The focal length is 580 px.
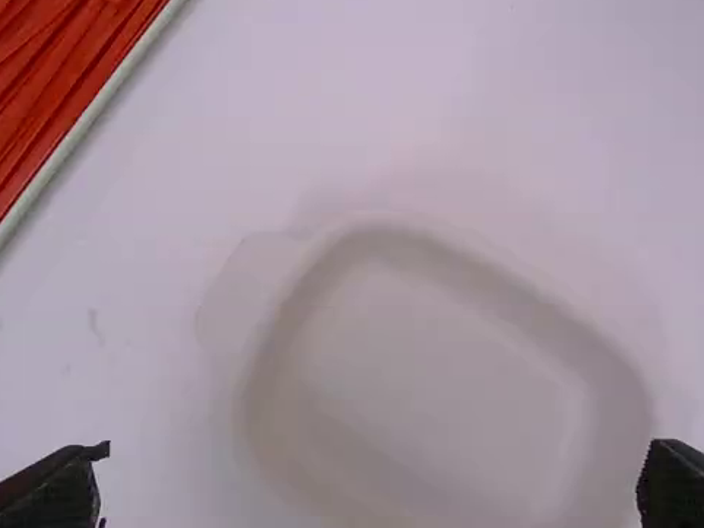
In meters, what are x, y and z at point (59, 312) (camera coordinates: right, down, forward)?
(-0.136, 0.023, 0.268)

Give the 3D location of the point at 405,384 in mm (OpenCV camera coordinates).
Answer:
(26, 60, 283)

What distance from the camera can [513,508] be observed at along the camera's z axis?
278mm

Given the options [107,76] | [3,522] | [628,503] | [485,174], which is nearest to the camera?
[3,522]

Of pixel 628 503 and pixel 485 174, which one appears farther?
pixel 485 174

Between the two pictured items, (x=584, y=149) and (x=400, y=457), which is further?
(x=584, y=149)

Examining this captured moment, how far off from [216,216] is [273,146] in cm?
4.8

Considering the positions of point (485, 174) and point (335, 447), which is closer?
point (335, 447)

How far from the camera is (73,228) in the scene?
0.908 ft

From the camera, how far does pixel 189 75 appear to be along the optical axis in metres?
0.301

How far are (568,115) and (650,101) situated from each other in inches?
2.26

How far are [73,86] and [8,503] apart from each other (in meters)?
0.256

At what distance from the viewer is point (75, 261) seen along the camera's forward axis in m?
0.274

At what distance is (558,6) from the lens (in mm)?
345

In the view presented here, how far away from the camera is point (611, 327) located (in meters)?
0.306

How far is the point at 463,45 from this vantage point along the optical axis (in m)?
0.329

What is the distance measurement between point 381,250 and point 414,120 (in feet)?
0.262

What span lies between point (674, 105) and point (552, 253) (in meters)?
0.130

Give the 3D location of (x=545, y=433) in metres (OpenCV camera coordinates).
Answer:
(0.099, 0.087, 0.287)

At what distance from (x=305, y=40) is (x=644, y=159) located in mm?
208

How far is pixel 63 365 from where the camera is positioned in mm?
264

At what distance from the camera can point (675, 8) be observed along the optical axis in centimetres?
35.9

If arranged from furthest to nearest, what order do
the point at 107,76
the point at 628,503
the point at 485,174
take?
the point at 485,174
the point at 107,76
the point at 628,503
